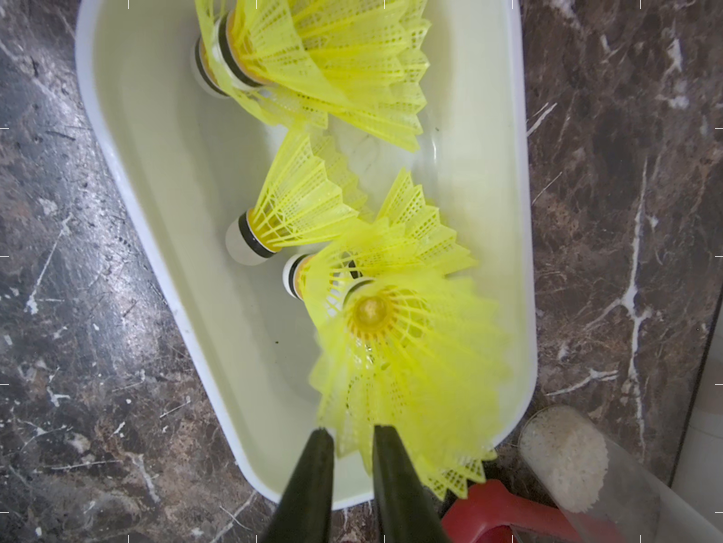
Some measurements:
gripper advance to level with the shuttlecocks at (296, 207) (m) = 0.075
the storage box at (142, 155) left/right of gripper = left
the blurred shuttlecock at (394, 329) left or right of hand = right
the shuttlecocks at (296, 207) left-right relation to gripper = left
